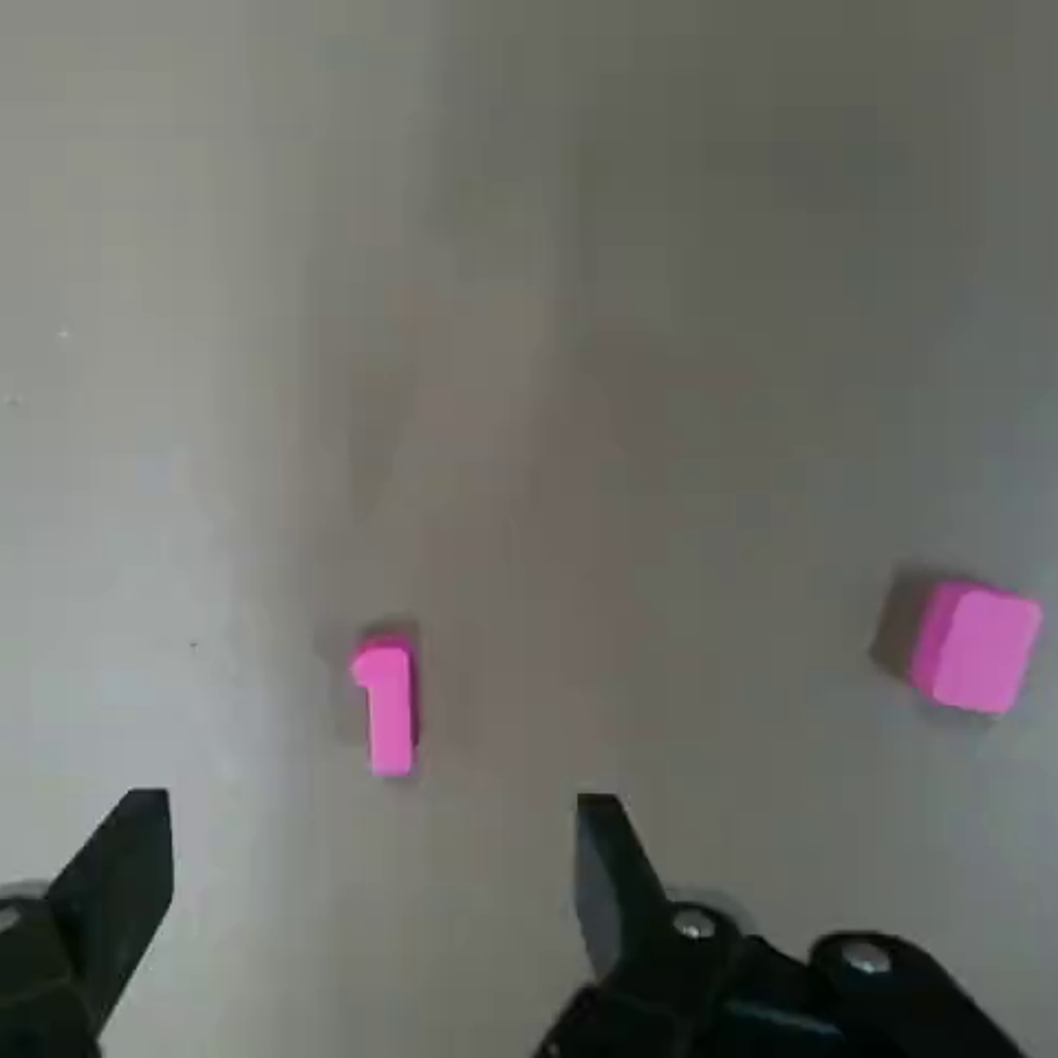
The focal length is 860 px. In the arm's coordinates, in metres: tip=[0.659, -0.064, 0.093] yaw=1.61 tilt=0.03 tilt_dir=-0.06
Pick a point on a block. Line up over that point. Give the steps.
Block: pixel (970, 646)
Spot straight below the gripper: (399, 676)
Offset right in the picture ≈ 0.155 m
Offset up in the picture ≈ 0.009 m
Picture right, in the arm's axes = (cos(yaw), sin(yaw)) = (cos(1.61), sin(1.61)) = (-0.039, 0.999)
Picture up, in the arm's axes = (-sin(yaw), cos(yaw)) = (-0.999, -0.039)
Move = offset right × picture right + offset up × picture up = 0.155 × (-0.039, 0.999) + 0.009 × (-0.999, -0.039) = (-0.015, 0.154) m
Goal = tip + move = (0.659, -0.064) + (-0.015, 0.154) = (0.644, 0.090) m
Distance to move = √((-0.015)² + 0.154²) = 0.155 m
Lined up before moving (within 0.02 m)? 0.155 ≥ 0.02, so no
